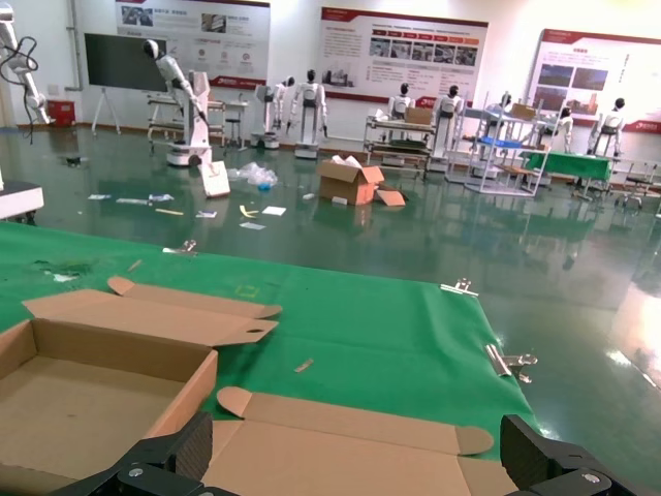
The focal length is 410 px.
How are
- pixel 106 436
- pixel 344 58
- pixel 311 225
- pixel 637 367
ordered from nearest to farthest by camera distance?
pixel 106 436, pixel 637 367, pixel 311 225, pixel 344 58

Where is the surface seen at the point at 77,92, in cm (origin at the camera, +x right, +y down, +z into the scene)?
(-431.7, -268.3, 678.4)

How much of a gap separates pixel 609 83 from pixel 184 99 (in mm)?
6067

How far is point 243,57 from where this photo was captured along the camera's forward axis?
6483mm

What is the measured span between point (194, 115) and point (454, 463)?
5.76 metres

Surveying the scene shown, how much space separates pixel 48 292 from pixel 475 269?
2946mm

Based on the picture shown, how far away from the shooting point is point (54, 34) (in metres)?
6.43

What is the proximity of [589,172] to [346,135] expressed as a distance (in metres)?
3.62

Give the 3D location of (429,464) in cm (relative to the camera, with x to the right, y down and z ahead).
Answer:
(9.9, 22.0, 41.4)

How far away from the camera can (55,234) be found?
2.964ft

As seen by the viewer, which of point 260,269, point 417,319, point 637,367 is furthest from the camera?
point 637,367

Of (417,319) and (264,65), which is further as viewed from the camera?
(264,65)

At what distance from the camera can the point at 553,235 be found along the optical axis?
4280 mm

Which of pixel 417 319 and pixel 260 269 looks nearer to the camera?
pixel 417 319

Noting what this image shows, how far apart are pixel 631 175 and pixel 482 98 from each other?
2547mm

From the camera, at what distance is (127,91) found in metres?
6.82

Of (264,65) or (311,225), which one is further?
(264,65)

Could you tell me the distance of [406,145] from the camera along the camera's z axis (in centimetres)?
639.7

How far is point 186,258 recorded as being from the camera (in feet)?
2.81

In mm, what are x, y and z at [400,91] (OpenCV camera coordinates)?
(1069, -2521, 6388)

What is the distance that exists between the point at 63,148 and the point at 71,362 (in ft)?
21.59

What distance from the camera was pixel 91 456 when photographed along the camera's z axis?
0.38 meters

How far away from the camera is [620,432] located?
161.2 cm
